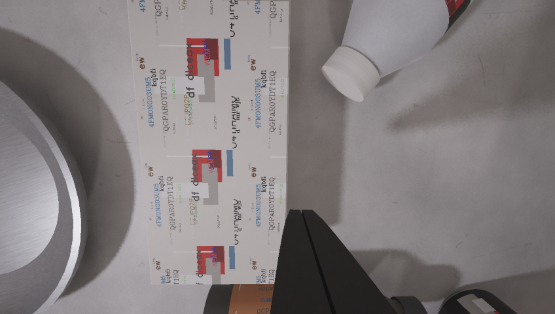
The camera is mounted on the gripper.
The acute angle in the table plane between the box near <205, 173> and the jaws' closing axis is 90 deg.
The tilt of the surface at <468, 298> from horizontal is 90 deg.
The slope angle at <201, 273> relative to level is 0 deg.
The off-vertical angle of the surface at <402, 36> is 61 deg.
